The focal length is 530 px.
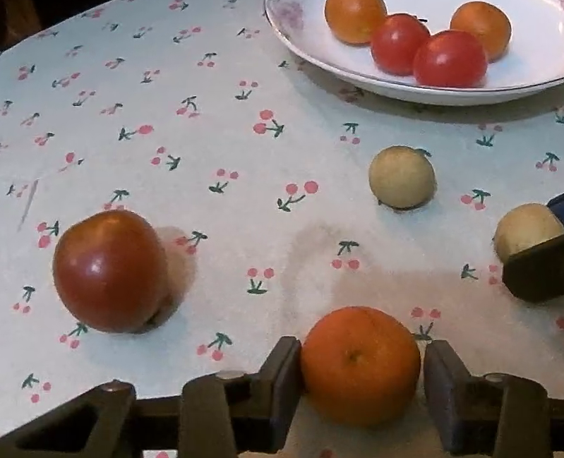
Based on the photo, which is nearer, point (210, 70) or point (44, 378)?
point (44, 378)

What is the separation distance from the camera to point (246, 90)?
0.25m

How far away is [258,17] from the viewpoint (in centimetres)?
29.6

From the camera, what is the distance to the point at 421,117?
8.83 inches

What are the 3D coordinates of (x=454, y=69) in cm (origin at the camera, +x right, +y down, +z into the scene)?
(7.1, -6.8, 20.6)

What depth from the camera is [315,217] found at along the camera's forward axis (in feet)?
0.66

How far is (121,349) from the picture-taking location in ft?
0.58

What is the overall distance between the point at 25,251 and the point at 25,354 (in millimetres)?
50

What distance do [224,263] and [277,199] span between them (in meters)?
0.04

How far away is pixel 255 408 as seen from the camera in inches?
4.21

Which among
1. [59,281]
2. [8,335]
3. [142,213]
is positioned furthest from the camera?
[142,213]

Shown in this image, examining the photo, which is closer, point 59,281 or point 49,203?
point 59,281

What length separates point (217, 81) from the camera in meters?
0.26

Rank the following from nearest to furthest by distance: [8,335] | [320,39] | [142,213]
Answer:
[8,335], [142,213], [320,39]

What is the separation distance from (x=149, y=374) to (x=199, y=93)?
5.73 inches

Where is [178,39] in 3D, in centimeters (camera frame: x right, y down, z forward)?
(-6.4, -11.1, 29.5)

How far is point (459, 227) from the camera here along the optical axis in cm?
18.9

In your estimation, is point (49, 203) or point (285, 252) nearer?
point (285, 252)

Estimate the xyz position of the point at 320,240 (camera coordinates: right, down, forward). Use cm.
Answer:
(1.4, 0.4, 19.5)

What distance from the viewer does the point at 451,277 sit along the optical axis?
177 millimetres

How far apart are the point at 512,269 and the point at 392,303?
42 millimetres

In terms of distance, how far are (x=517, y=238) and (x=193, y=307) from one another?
114 mm

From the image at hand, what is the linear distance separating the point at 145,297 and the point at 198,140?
3.65 inches
